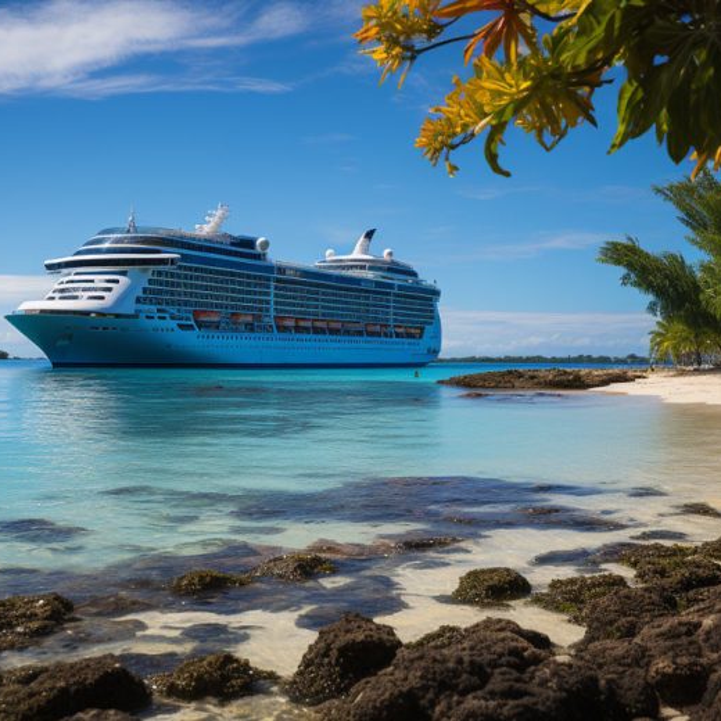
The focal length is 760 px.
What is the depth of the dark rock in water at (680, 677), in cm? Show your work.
Edge pixels: (648, 672), (712, 672)
Actual size ≈ 21.1 cm
Size in the image = 712 − 648 = 64 px
Distance from the camera = focal length × actual size ÷ size in the image = 760 × 21.1 ÷ 64 = 250.6 cm
